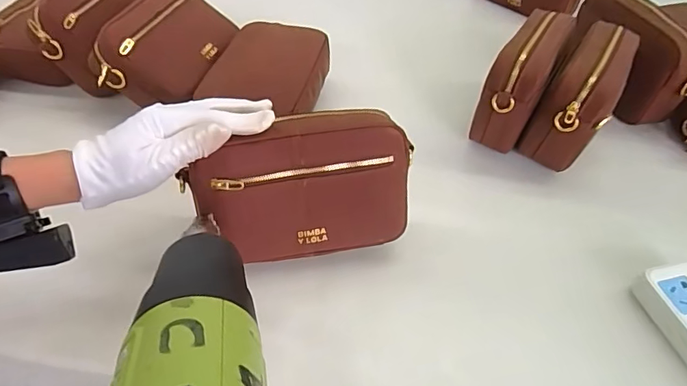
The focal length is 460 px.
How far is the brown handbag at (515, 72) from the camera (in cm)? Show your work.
Edges: (552, 11), (485, 146)
True size ≈ 18.8 cm
Size in the image = sqrt((552 - 485)^2 + (146 - 11)^2) = 151 px
Depth = focal length * true size / size in the image = 460 * 18.8 / 151 = 57.3 cm
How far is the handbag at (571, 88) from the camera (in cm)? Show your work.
Edges: (621, 26), (542, 165)
True size ≈ 19.5 cm
Size in the image = sqrt((621 - 542)^2 + (165 - 26)^2) = 160 px
Depth = focal length * true size / size in the image = 460 * 19.5 / 160 = 56.1 cm
